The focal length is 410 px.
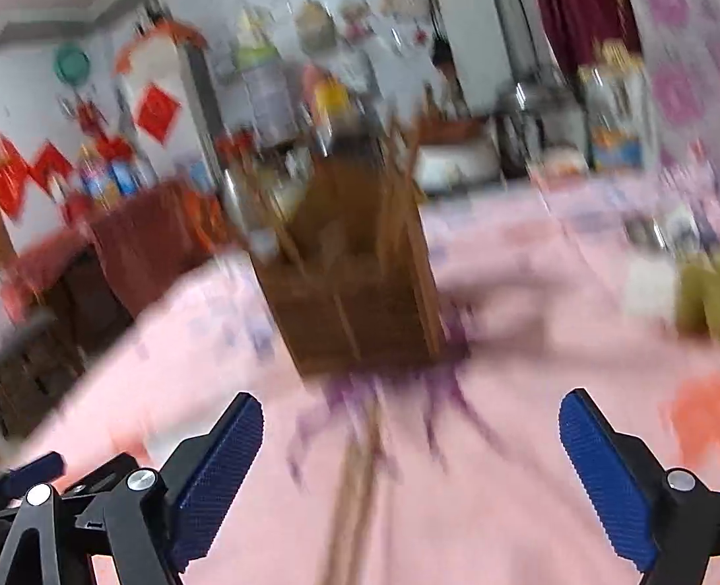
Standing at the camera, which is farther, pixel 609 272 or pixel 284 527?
pixel 609 272

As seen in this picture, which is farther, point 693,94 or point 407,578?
point 693,94

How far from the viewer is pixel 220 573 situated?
223 mm

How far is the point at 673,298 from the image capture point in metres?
0.258

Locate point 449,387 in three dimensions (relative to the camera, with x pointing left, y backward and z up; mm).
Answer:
(-74, -329, -80)

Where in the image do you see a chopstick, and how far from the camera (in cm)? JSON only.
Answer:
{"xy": [352, 529], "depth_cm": 23.5}

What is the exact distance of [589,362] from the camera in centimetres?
28.9

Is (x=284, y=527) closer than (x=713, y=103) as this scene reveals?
Yes

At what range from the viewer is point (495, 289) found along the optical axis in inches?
17.54

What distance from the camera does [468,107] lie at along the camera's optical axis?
212.9 cm

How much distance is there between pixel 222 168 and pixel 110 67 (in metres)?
1.529

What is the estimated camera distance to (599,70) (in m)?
0.621

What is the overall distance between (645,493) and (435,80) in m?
2.586

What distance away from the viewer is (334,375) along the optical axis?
0.387m

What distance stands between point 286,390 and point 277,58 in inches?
88.39

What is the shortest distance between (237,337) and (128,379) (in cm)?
19.1

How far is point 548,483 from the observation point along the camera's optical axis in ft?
0.702

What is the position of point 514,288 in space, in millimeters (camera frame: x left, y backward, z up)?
(-172, -432, 4)
